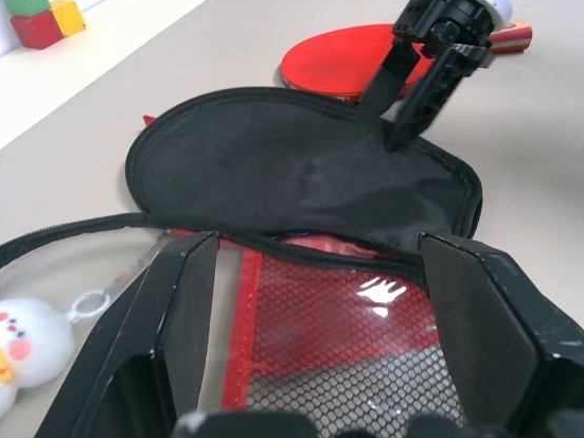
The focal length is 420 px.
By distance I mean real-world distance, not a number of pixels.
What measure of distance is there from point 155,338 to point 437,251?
0.07 meters

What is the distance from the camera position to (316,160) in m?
0.31

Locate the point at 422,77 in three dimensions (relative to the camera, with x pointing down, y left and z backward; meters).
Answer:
(-0.095, -0.088, -0.280)

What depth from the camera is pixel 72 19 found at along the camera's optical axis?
0.59m

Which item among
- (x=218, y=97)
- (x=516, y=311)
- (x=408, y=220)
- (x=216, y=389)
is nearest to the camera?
(x=516, y=311)

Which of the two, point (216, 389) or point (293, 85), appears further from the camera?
point (293, 85)

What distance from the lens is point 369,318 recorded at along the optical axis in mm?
217

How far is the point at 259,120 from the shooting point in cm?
35.6

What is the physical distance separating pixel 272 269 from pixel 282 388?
0.231 feet

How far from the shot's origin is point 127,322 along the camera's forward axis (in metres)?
0.06

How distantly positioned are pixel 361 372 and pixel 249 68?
349 millimetres

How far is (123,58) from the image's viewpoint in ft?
1.64

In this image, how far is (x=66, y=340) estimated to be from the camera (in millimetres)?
218

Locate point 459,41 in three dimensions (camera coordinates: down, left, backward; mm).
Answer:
(-113, -107, -264)

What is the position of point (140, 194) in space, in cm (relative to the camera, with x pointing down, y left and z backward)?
(-1.8, 11.0, -30.0)

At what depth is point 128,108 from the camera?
15.63 inches

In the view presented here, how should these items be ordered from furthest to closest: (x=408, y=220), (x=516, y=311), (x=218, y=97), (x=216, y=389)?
(x=218, y=97), (x=408, y=220), (x=216, y=389), (x=516, y=311)

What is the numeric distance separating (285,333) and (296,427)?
16.4 cm

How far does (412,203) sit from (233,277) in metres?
0.13

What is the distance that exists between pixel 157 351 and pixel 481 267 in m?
0.06

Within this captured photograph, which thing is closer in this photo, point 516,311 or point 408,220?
point 516,311

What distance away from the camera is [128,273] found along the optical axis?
0.25 metres

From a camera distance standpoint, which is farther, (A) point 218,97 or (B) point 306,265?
(A) point 218,97
